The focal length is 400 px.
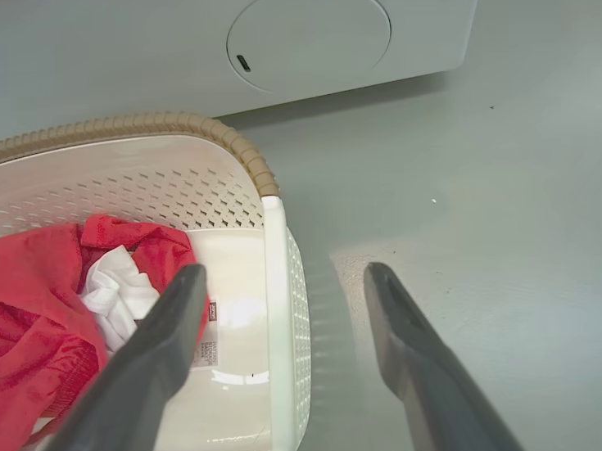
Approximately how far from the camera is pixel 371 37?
293 mm

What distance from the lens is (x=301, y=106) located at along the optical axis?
37.2cm

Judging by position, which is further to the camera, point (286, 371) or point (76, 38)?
point (76, 38)

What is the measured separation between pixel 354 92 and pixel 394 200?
0.105 metres

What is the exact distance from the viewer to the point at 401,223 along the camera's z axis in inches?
12.28

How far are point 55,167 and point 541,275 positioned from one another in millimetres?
332

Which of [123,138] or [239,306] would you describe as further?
[239,306]

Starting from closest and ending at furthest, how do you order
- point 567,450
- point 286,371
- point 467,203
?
point 286,371 → point 567,450 → point 467,203

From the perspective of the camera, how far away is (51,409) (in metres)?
0.231

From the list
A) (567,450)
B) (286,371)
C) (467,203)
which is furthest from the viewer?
(467,203)

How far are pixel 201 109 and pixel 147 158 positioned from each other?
0.363 feet

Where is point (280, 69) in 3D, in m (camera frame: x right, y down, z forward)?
(-0.016, -0.117, 0.315)

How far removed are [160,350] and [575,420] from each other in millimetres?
273

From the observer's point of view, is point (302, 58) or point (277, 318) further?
point (302, 58)

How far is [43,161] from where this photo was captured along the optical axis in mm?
260

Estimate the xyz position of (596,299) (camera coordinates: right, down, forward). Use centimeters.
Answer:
(19.3, 4.8, 25.6)

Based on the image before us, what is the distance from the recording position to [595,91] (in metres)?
0.296

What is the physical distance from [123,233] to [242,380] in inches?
5.74

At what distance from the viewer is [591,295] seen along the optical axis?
0.257 m

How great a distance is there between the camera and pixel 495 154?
305 millimetres

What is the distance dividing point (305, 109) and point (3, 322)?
0.922 feet

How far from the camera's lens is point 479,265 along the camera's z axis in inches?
11.20

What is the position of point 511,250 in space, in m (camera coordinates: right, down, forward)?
(0.147, 0.017, 0.281)
